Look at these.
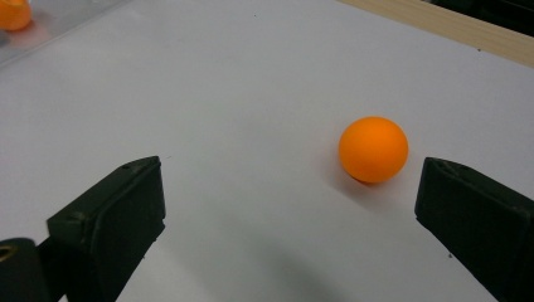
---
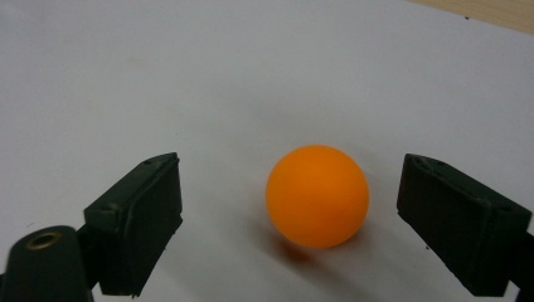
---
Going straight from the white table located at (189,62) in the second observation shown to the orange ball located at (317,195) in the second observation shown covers 13 centimetres.
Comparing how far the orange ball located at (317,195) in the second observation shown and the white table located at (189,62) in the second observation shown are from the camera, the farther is the white table.
